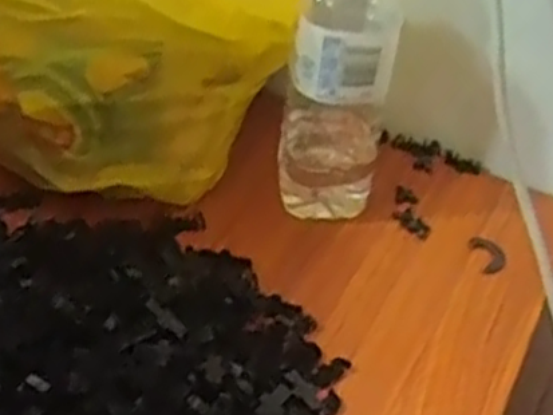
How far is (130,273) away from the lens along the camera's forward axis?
0.517 metres

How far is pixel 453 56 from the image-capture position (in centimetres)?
64.6

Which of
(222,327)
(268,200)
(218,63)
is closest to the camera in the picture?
(222,327)

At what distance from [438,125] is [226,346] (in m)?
0.295

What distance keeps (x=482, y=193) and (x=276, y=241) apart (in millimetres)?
162

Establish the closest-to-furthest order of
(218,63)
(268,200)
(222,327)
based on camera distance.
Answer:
(222,327) → (218,63) → (268,200)

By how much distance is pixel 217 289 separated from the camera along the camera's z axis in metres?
0.546

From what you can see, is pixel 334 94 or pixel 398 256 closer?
pixel 334 94

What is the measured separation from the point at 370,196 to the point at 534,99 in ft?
0.457

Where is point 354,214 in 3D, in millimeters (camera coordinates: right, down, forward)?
(56, 5, 659)

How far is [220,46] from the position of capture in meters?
0.576

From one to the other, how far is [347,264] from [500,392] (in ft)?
0.456

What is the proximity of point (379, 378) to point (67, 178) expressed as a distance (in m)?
0.239

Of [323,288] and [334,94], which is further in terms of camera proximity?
[323,288]

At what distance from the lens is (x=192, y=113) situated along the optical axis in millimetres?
602

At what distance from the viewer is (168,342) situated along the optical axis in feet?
1.599

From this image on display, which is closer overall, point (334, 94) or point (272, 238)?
point (334, 94)

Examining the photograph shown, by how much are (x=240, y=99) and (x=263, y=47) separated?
0.039 m

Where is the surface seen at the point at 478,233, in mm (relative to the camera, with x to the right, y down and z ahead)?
(144, 19, 652)

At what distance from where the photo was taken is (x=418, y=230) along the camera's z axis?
2.082 ft

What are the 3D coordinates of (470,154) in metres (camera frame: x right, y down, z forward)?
(0.150, -0.041, 0.705)

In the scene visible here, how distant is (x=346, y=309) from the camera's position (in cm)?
59.3

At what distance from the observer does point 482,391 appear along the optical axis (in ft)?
1.774
